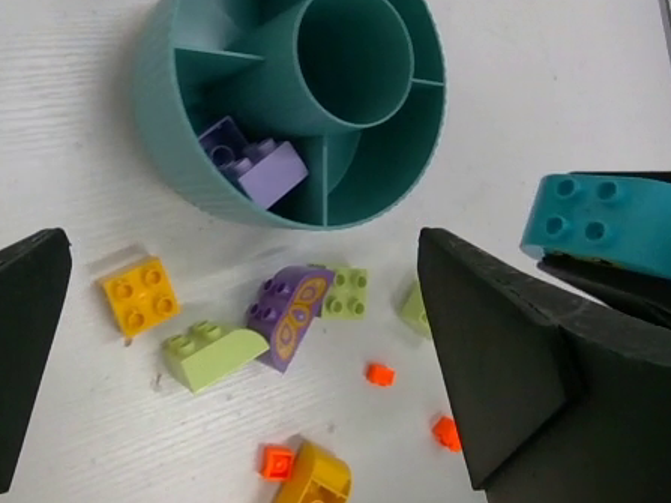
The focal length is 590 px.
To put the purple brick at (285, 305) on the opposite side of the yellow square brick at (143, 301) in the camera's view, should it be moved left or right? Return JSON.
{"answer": "left"}
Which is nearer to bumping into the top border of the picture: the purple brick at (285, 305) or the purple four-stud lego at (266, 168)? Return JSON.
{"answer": "the purple four-stud lego"}
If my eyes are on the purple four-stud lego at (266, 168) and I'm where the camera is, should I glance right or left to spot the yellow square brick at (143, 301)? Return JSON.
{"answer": "left"}
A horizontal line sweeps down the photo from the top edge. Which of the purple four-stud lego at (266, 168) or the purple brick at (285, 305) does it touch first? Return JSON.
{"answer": "the purple four-stud lego"}
